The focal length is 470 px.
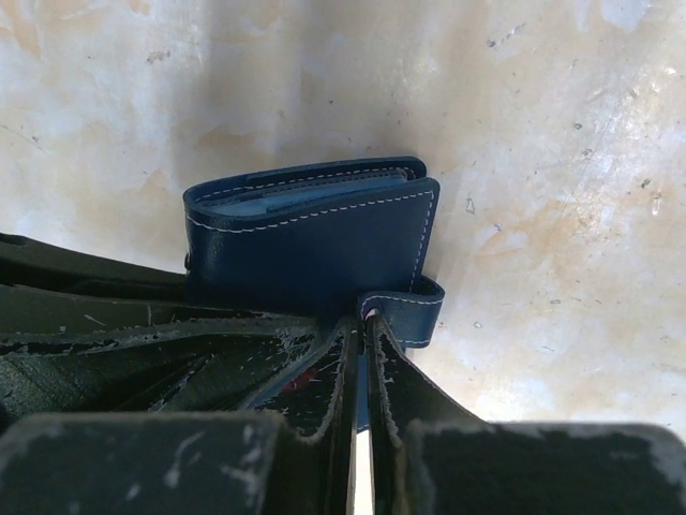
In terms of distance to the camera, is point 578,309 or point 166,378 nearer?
point 166,378

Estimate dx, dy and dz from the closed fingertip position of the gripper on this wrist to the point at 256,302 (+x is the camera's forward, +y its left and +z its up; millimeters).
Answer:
(-23, 30, 10)

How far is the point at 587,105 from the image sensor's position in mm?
133

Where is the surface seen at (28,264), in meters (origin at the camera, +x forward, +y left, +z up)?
(0.101, 0.065, -0.001)

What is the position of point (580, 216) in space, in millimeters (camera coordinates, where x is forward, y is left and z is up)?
(146, -78, 13)

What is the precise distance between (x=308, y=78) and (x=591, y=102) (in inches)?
3.41

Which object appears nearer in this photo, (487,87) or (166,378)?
(166,378)

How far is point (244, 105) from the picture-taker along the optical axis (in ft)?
0.513

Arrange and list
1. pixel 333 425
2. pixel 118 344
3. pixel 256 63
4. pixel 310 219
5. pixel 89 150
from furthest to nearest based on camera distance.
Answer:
pixel 89 150 → pixel 256 63 → pixel 310 219 → pixel 118 344 → pixel 333 425

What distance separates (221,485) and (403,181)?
11.8 cm

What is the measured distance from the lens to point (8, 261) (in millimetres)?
98

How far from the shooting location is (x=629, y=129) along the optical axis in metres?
0.132

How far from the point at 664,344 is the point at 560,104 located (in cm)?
9.5

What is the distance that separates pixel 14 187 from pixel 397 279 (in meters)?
0.156

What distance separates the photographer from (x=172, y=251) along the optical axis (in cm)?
18.7

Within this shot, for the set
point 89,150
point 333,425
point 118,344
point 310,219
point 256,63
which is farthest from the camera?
point 89,150

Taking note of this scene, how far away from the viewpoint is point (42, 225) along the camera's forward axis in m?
0.195

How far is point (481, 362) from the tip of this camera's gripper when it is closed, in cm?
5.8

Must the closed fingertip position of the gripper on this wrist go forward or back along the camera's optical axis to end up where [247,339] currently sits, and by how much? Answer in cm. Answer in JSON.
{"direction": "back", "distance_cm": 2.6}

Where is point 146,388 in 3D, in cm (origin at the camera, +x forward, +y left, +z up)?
(11.2, 4.6, -3.1)

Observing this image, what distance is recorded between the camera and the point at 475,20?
0.131m

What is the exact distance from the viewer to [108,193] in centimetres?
18.2

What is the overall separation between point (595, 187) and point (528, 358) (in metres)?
0.069

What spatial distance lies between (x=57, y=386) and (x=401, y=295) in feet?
0.316

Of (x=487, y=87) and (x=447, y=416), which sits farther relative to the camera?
(x=487, y=87)

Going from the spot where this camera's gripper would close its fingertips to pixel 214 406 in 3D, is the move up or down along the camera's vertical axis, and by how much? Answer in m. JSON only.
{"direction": "down", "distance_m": 0.018}

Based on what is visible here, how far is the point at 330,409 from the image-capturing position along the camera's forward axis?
7.7 centimetres
